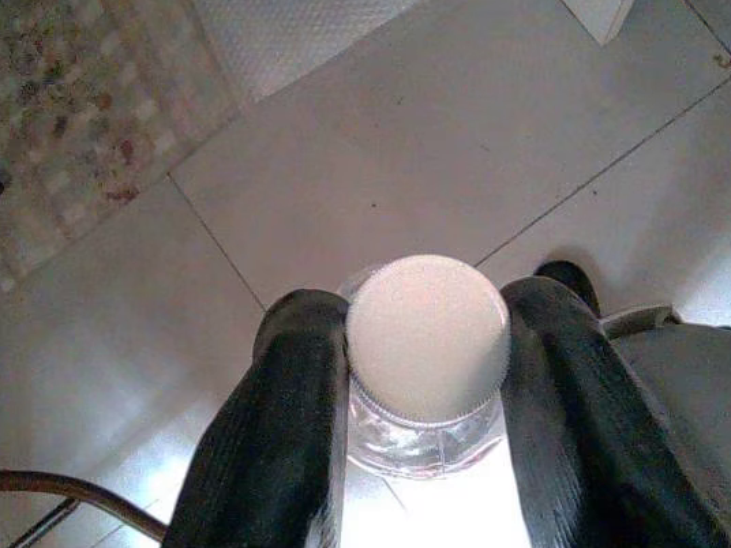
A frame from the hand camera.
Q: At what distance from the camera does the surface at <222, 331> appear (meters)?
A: The surface at <222, 331> sits about 0.729 m away.
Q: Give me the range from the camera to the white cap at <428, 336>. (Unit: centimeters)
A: That's 8.8 cm.
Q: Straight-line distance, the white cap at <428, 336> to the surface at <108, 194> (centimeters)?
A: Roughly 77.6 cm.
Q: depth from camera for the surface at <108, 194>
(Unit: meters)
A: 0.764 m, roughly.
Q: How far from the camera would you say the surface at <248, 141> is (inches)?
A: I'd say 27.4 in.
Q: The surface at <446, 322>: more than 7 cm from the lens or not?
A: Yes
